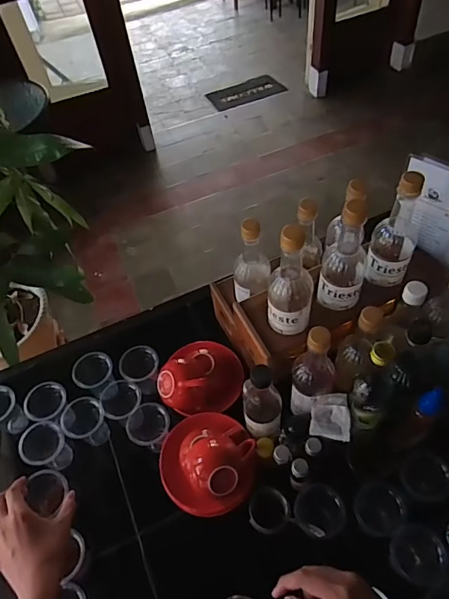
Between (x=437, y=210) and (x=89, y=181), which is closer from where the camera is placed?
(x=437, y=210)

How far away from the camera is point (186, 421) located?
76.9cm

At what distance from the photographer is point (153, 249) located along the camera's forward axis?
2180mm

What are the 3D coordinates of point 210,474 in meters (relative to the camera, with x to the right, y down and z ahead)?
(-0.022, 0.268, 0.666)

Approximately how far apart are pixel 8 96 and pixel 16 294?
1103 mm

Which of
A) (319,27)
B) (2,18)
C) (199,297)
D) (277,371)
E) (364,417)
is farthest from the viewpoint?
(319,27)

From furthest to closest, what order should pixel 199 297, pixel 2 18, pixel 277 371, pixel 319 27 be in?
pixel 319 27
pixel 2 18
pixel 199 297
pixel 277 371

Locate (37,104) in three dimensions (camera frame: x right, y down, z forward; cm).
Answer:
(-80.4, -83.5, 186.6)

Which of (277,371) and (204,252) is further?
(204,252)

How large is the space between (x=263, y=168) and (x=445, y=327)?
2016 mm

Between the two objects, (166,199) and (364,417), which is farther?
(166,199)

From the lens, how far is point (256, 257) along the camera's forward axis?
0.740 m

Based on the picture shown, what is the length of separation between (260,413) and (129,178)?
2.100m

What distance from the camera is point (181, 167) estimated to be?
8.852 feet

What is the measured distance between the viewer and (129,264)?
2170 millimetres

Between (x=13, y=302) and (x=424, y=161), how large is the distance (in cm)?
120.2

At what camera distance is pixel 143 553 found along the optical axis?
70.8 cm

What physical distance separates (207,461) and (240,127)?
243.6cm

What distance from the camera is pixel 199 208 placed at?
229.4 cm

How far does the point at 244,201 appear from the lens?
236.5cm

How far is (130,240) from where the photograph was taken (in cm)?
223.2

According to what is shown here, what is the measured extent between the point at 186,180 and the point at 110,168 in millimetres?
465

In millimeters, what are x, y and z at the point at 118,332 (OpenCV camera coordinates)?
(-244, 77, 997)
